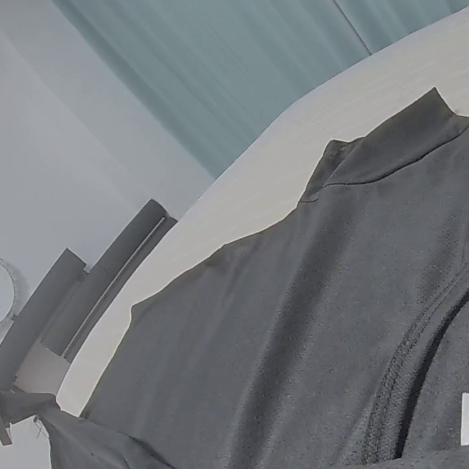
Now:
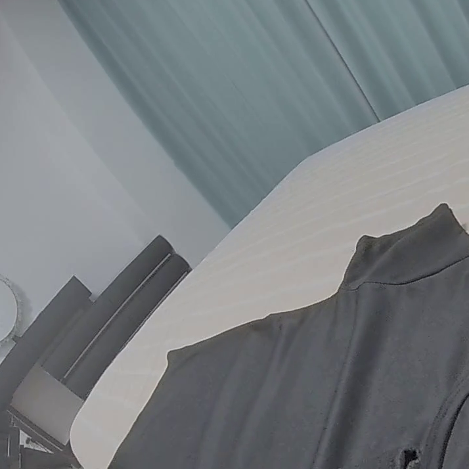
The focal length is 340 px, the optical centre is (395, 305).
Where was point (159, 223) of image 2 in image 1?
[151, 188]
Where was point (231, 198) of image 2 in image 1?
[221, 156]
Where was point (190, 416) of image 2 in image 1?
[138, 372]
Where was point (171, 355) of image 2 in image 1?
[134, 309]
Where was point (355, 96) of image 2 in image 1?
[346, 35]
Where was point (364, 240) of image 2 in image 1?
[332, 146]
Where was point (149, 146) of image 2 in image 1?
[135, 109]
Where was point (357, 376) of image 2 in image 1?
[300, 300]
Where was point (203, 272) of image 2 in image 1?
[180, 223]
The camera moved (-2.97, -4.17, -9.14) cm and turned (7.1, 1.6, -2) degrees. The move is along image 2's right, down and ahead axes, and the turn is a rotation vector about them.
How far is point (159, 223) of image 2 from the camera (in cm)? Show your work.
Match in image 1: (151, 188)
Lens distortion: too large to triangulate
Estimated depth ~ 210.8 cm
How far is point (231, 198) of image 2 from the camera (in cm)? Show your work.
Match in image 1: (221, 156)
Lens distortion: too large to triangulate
Estimated depth ~ 229.3 cm
